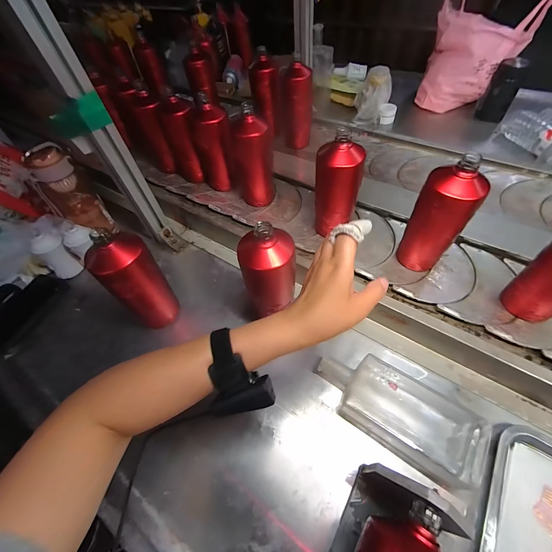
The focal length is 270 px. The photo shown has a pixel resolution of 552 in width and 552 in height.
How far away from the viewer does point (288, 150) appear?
0.77 metres

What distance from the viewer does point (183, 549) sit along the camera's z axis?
0.33m

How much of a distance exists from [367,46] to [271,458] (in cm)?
203.4

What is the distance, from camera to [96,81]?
733 millimetres

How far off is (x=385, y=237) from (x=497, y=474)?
41.3cm

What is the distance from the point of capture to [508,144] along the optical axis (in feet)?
2.50

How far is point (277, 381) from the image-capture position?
450 millimetres

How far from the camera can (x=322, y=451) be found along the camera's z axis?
38.6 centimetres

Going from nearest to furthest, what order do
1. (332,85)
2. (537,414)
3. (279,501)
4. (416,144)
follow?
(279,501) → (537,414) → (416,144) → (332,85)

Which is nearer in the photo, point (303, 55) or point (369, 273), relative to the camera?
point (369, 273)

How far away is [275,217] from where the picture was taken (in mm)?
644

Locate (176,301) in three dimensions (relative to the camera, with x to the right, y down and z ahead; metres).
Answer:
(-0.194, 0.051, 0.528)

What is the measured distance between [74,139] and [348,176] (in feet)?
1.56

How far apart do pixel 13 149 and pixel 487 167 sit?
1187mm

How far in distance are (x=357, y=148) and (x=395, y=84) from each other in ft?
2.31

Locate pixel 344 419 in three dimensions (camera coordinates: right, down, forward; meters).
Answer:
(0.103, 0.217, 0.406)

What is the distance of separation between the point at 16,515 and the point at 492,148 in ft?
3.70

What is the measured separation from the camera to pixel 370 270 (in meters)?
0.53

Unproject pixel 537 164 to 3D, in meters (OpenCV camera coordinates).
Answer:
(0.658, -0.281, 0.678)

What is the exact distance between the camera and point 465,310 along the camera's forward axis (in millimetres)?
465

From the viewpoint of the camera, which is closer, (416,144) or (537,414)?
(537,414)

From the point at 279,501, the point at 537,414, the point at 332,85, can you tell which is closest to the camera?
the point at 279,501

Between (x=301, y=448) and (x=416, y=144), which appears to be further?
(x=416, y=144)
